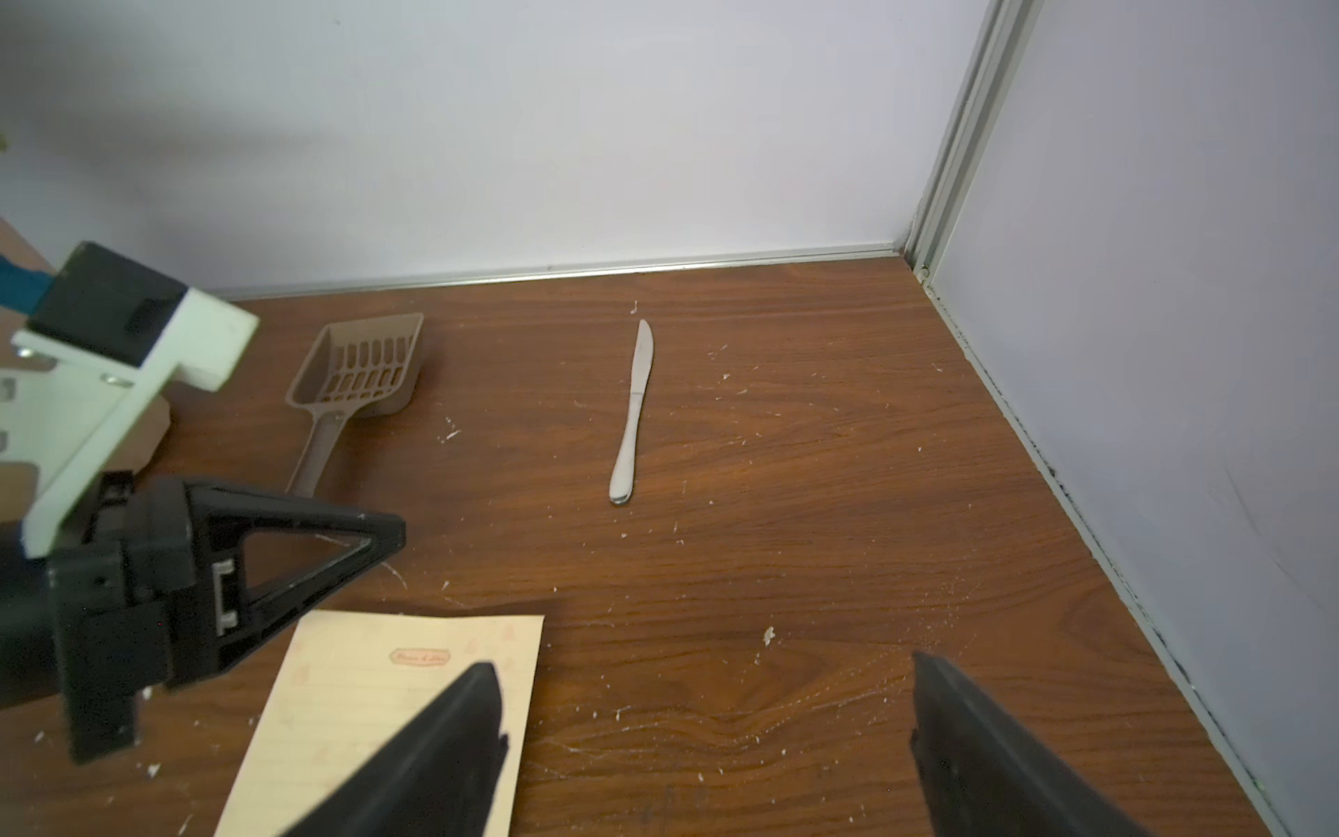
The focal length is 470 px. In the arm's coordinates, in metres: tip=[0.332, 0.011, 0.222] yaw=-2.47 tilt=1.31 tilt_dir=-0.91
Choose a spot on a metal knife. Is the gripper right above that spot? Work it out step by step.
Metal knife: pixel (621, 483)
Where the gripper would land: below the picture
Gap right in the picture ~ -0.038 m
Gap up in the picture ~ 0.210 m
Picture right, in the arm's axes = (cos(yaw), sin(yaw)) = (cos(-2.47), sin(-2.47)) = (-0.783, -0.622)
Picture up, in the arm's axes = (-sin(yaw), cos(yaw)) = (0.622, -0.783)
Move = gap right * picture right + gap up * picture up = -0.038 * (-0.783, -0.622) + 0.210 * (0.622, -0.783) = (0.160, -0.141) m
New position = tip + move = (0.332, 0.011) + (0.160, -0.141) = (0.492, -0.130) m
Distance to move = sqrt(0.160**2 + (-0.141)**2) = 0.213 m
Lined up (within 0.02 m)? 0.213 >= 0.02, so no
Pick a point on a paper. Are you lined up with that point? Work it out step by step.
Paper: pixel (365, 669)
Where the gripper would land: below the picture
Gap right in the picture ~ -0.181 m
Gap up in the picture ~ 0.080 m
Picture right, in the arm's axes = (cos(yaw), sin(yaw)) = (cos(-2.47), sin(-2.47)) = (-0.783, -0.622)
Picture up, in the arm's axes = (-sin(yaw), cos(yaw)) = (0.622, -0.783)
Move = gap right * picture right + gap up * picture up = -0.181 * (-0.783, -0.622) + 0.080 * (0.622, -0.783) = (0.191, 0.050) m
New position = tip + move = (0.332, 0.011) + (0.191, 0.050) = (0.523, 0.061) m
Distance to move = sqrt(0.191**2 + 0.050**2) = 0.197 m
Lined up (within 0.02 m)? 0.197 >= 0.02, so no
